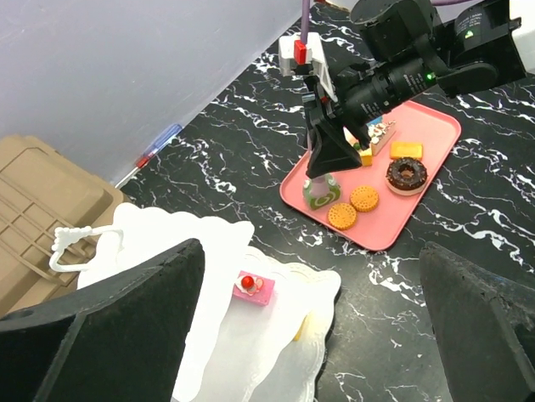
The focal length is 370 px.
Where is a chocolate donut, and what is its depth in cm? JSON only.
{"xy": [406, 176], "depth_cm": 62.1}
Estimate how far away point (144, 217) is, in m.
0.348
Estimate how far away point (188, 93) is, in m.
0.760
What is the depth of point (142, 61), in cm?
65.2
